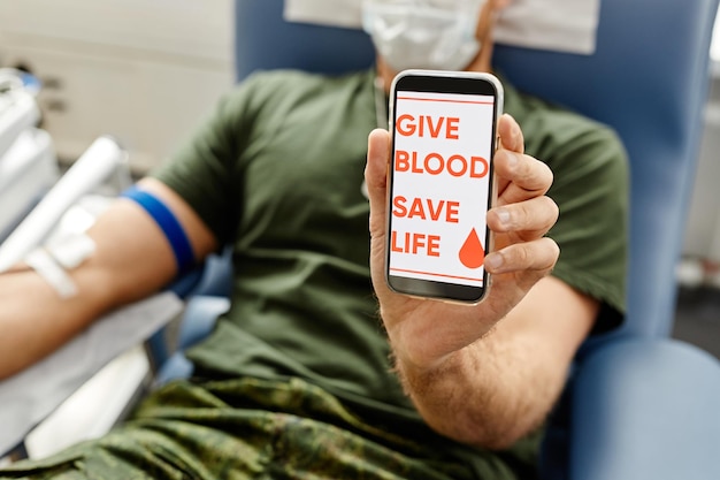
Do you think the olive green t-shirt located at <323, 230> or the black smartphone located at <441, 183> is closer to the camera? black smartphone
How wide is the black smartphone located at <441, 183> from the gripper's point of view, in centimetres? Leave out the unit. 7.0
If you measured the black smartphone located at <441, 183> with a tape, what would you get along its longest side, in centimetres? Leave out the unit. 15.0
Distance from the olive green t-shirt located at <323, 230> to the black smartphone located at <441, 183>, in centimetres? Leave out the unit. 45.5
